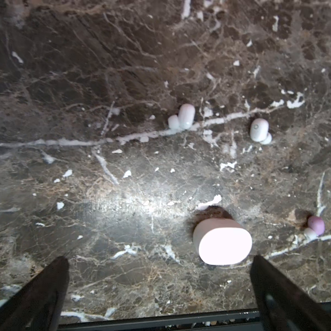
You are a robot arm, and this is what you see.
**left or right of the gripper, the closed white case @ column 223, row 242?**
right

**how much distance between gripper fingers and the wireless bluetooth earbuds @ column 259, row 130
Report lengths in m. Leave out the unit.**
0.157

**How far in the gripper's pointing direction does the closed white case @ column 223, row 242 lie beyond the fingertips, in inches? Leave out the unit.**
2.8

